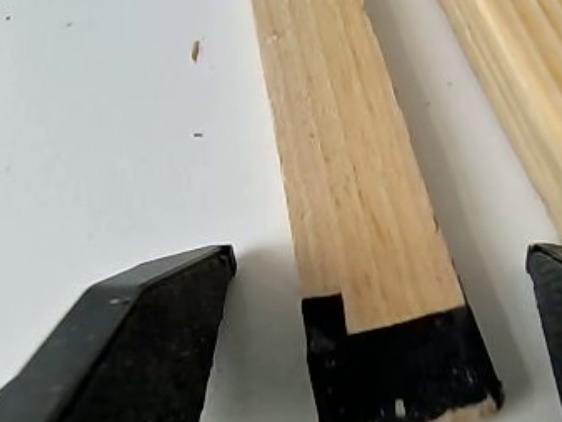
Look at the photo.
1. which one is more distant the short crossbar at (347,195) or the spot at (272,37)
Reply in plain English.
Given the short crossbar at (347,195) and the spot at (272,37), the farther one from the lens is the spot at (272,37).
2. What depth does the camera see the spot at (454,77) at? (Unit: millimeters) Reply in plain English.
From where the picture was taken, the spot at (454,77) is about 113 millimeters away.
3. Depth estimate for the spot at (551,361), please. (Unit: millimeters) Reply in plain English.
The spot at (551,361) lies at roughly 80 millimeters from the camera.
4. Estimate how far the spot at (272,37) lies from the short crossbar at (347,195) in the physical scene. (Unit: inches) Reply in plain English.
From the short crossbar at (347,195) to the spot at (272,37) it is 1.8 inches.
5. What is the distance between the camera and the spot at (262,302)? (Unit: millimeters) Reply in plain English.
Measured from the camera, the spot at (262,302) is 93 millimeters away.
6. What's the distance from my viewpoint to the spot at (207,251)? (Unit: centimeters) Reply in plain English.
Seen from the camera, the spot at (207,251) lies at a depth of 9.1 centimeters.
